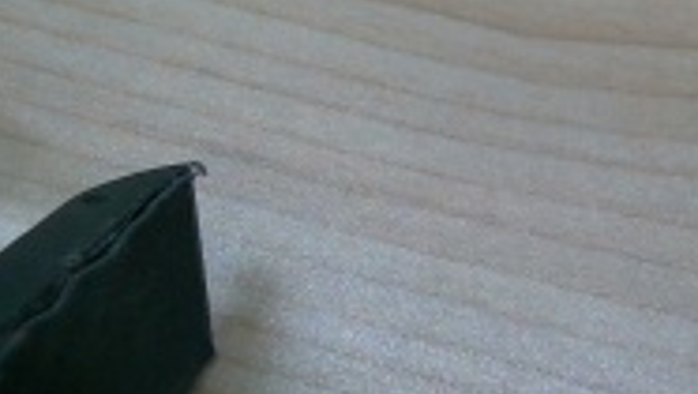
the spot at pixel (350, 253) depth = 11 centimeters.
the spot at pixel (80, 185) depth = 12 centimeters.
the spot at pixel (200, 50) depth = 12 centimeters.
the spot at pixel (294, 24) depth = 12 centimeters.
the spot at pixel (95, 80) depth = 12 centimeters.
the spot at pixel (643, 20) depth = 11 centimeters.
